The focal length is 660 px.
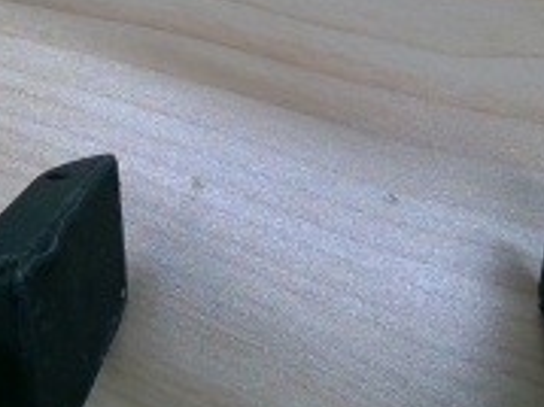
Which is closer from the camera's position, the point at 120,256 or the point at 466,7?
the point at 120,256

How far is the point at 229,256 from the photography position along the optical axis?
10.8cm

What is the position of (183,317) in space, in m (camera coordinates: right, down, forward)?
(-0.014, 0.018, 0.104)

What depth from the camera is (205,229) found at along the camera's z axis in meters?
0.111

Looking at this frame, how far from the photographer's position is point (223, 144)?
0.118 meters

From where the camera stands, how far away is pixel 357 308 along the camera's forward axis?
0.342ft

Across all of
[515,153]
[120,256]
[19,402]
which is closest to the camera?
[19,402]

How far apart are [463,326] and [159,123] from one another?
63mm

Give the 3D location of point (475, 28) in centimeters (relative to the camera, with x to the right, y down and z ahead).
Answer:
(4.1, -3.5, 13.0)

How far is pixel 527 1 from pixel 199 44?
0.222ft

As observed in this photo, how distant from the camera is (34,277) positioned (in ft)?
0.216

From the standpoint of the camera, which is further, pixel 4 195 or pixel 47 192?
pixel 4 195

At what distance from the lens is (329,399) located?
0.098m

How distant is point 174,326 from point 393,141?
1.97 inches

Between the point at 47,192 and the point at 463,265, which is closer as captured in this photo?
the point at 47,192

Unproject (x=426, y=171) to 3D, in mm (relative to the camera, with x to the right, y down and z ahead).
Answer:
(27, -6, 116)

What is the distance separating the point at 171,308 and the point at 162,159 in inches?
1.08

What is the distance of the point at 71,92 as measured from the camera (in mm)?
124

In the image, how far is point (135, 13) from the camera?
13.2 cm

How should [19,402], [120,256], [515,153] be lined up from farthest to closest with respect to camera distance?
1. [515,153]
2. [120,256]
3. [19,402]

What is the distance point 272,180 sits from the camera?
0.115 m

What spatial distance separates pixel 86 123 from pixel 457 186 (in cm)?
6.7
